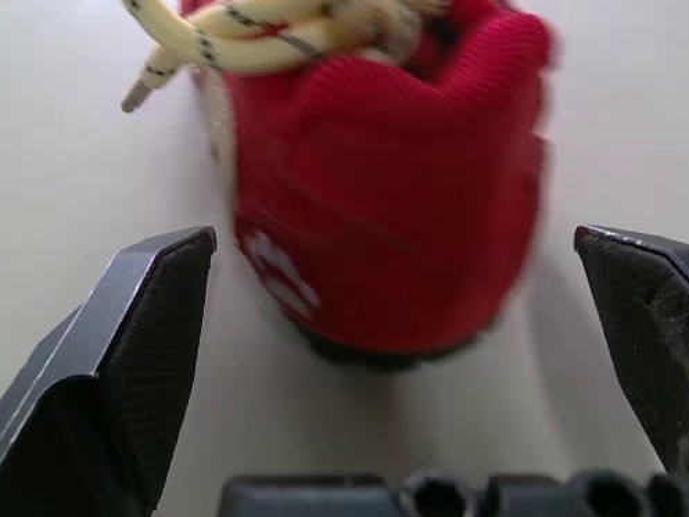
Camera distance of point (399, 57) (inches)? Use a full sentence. Looking through the camera, point (399, 57) is about 3.1 inches away.
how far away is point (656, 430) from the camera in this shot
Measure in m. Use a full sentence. Along the camera's viewing axis, point (656, 430) is 0.079 meters out.
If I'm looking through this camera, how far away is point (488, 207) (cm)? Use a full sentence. Point (488, 207) sits 8.5 centimeters from the camera.
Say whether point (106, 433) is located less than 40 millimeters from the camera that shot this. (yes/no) No
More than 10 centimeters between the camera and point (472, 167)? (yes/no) No
